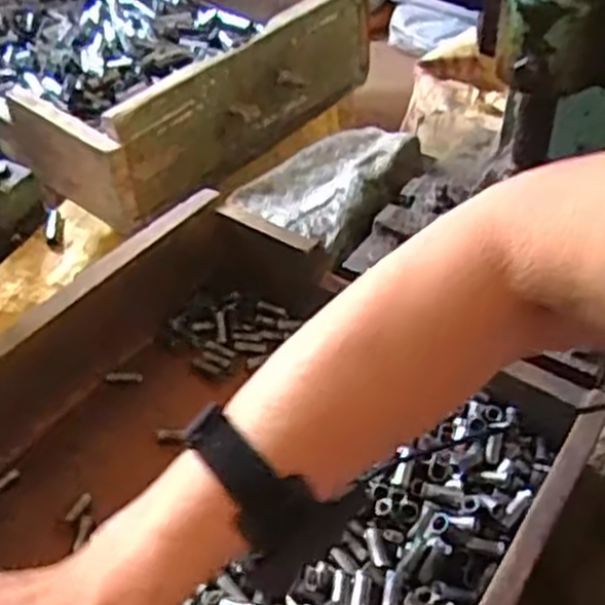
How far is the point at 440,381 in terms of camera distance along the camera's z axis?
0.356 metres

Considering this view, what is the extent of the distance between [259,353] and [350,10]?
1.437 ft

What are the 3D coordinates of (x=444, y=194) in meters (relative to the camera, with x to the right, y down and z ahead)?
(0.114, -0.086, 0.659)

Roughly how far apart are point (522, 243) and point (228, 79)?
1.625 ft

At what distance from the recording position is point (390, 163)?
727mm

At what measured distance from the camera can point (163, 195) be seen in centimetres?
78.1

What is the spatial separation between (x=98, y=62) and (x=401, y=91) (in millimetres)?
975

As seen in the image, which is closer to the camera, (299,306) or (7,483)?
(7,483)

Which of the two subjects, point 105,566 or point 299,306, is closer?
point 105,566

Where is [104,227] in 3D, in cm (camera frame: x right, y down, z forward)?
(-19.2, -7.2, 78.2)

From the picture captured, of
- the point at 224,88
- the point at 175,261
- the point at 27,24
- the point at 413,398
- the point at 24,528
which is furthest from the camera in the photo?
the point at 27,24

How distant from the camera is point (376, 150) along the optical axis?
2.440 ft

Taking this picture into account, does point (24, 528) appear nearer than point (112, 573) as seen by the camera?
No

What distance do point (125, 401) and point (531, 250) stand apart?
350mm

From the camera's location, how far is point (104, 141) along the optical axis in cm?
70.4

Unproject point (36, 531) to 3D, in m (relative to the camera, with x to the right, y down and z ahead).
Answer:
(-0.170, 0.147, 0.508)

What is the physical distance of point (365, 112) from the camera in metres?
1.750

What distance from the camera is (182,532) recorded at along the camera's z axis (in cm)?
32.3

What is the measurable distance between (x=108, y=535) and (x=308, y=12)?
0.607 m

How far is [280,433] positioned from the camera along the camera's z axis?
1.089 feet

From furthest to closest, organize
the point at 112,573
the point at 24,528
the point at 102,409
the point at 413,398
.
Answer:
the point at 102,409 > the point at 24,528 > the point at 413,398 > the point at 112,573

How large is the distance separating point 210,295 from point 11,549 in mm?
247

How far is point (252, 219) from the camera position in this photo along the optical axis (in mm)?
619
